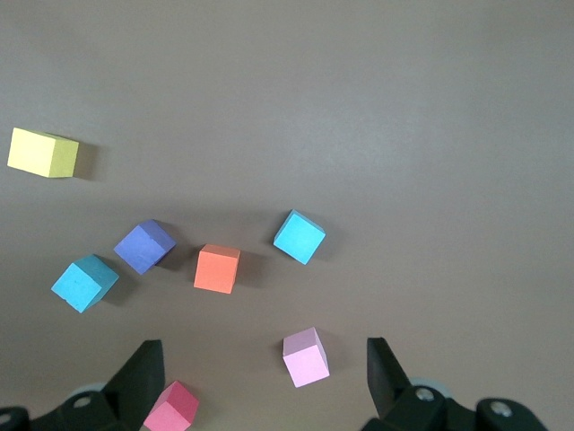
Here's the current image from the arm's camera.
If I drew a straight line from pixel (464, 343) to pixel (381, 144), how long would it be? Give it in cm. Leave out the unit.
39.0
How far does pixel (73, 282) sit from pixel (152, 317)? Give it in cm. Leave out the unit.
14.2
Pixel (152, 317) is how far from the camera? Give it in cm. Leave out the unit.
61.6
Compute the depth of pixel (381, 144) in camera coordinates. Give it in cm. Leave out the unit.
57.7
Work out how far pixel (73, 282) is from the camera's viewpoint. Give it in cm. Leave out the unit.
54.6
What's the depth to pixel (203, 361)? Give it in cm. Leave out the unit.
62.8
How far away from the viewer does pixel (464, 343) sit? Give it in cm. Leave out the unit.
62.5
